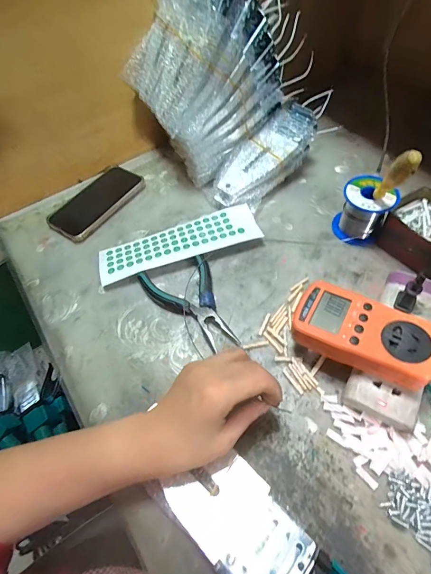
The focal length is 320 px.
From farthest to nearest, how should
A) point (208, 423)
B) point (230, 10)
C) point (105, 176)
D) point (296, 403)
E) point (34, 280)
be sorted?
point (105, 176) > point (34, 280) > point (230, 10) > point (296, 403) > point (208, 423)

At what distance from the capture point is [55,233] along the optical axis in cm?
46.8

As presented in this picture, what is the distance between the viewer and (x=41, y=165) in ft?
1.549

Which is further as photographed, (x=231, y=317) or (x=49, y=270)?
(x=49, y=270)

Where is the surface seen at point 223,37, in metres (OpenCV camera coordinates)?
(0.009, -0.299, 0.378)

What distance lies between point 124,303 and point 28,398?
576 mm

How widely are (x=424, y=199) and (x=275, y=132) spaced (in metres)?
0.230

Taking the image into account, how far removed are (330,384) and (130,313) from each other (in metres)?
0.245

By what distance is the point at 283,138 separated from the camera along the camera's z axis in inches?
18.65

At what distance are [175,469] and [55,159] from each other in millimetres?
463

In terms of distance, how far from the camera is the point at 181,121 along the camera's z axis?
1.399ft

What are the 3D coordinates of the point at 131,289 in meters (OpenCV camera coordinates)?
(-0.109, 0.003, 0.409)

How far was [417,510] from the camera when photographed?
26.5 cm

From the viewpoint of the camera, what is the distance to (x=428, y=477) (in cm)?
28.0

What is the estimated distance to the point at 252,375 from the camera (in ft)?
0.835

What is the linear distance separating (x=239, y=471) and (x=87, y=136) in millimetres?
512

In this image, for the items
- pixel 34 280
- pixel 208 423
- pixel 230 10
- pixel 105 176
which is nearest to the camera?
pixel 208 423

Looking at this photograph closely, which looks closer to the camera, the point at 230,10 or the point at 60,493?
the point at 60,493

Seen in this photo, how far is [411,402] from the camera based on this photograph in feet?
0.947

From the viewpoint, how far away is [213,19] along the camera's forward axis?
36.1 centimetres

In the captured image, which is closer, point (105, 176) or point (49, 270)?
point (49, 270)

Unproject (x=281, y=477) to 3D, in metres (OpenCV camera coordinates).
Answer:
(0.060, 0.175, 0.288)

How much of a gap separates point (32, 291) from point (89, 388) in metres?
0.165
